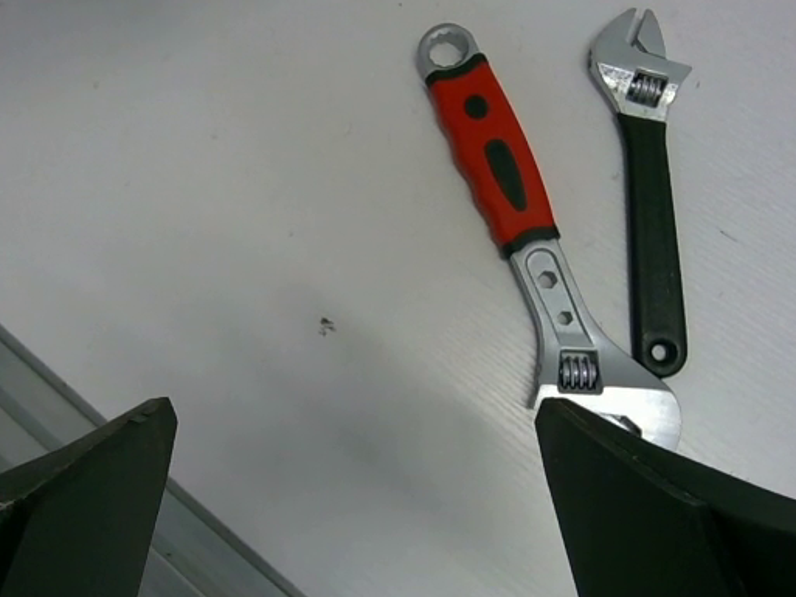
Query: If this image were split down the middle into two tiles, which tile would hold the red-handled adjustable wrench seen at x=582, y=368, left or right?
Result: right
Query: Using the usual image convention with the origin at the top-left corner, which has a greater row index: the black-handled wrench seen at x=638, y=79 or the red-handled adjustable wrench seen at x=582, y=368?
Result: the red-handled adjustable wrench
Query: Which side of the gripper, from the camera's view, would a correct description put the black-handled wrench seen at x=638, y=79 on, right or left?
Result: right
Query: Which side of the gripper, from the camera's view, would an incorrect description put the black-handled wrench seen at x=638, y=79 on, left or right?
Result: left
